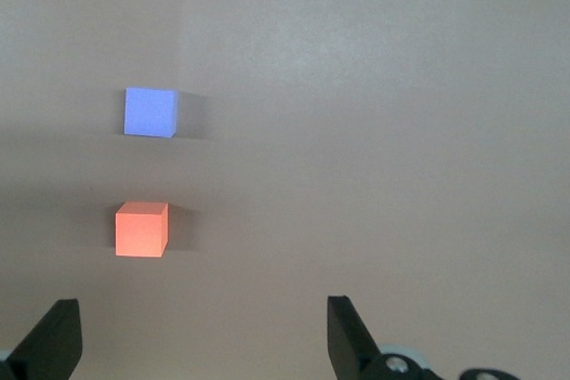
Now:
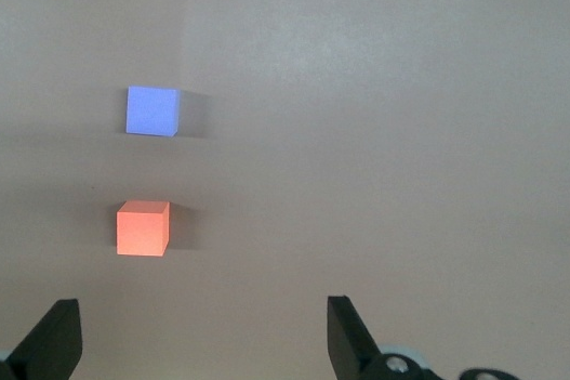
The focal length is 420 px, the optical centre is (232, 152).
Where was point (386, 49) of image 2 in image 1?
[384, 49]
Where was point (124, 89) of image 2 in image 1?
[122, 90]
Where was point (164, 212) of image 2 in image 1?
[163, 213]
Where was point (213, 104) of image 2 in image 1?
[211, 105]
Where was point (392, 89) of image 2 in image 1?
[390, 89]
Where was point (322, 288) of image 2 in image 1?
[322, 288]
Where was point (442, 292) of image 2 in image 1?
[441, 293]
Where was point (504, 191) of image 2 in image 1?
[503, 191]
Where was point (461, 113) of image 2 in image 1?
[459, 113]
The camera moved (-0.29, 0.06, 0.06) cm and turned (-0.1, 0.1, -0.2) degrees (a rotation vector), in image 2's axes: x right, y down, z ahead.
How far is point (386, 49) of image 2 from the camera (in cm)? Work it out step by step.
Same point in image 1: (384, 49)
Lens distortion: small
Without the rotation = (384, 49) rotated by (0.1, -0.1, 0.2) degrees = (384, 49)
Disparity in x = 384 - 386 = -2 px, too small to triangulate
Estimated depth ~ 57.4 cm
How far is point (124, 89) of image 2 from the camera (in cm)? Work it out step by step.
Same point in image 1: (122, 90)
Lens distortion: small
Without the rotation = (122, 90) rotated by (0.1, -0.1, 0.2) degrees = (121, 89)
Disparity in x = 121 - 124 = -3 px, too small to triangulate
Estimated depth ~ 58.4 cm
